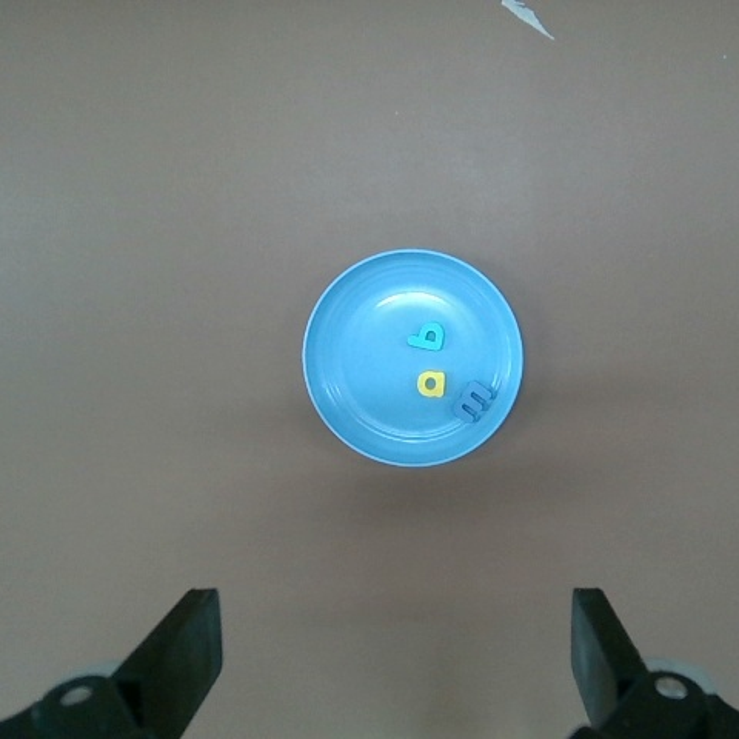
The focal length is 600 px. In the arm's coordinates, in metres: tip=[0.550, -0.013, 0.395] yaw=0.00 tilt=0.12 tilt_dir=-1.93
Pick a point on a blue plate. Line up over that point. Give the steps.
Blue plate: at (411, 357)
Spot straight below the gripper: (443, 356)
Gap right in the image ≈ -0.029 m
Gap up in the image ≈ 0.000 m
Image right, in the arm's axes = (cos(yaw), sin(yaw)) = (cos(0.00), sin(0.00)) = (1.000, 0.000)
Image up, in the arm's axes = (-sin(yaw), cos(yaw)) = (0.000, 1.000)
Move = gap right × image right + gap up × image up = -0.029 × (1.000, 0.000) + 0.000 × (0.000, 1.000) = (-0.029, 0.000) m
New position = tip + move = (0.550, -0.013) + (-0.029, 0.000) = (0.521, -0.013) m
Length of the move = √((-0.029)² + 0.000²) = 0.029 m
Lined up before the move (within 0.02 m)? 0.029 ≥ 0.02, so no
